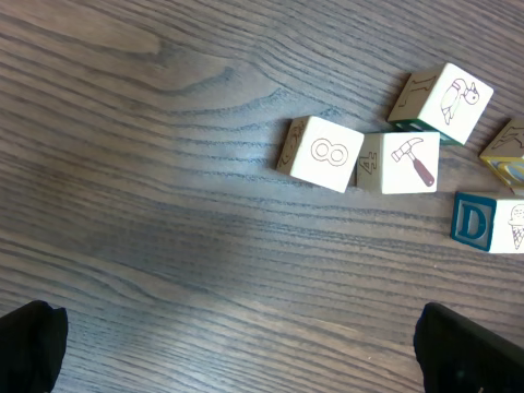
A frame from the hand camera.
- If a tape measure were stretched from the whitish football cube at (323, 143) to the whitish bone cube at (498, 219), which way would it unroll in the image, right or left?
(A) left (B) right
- (B)
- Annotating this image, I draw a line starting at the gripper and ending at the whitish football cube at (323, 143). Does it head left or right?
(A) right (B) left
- (A)
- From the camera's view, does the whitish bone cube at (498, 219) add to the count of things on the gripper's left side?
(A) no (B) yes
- (A)
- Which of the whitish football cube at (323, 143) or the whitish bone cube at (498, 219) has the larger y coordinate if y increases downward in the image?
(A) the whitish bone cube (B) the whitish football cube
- (A)
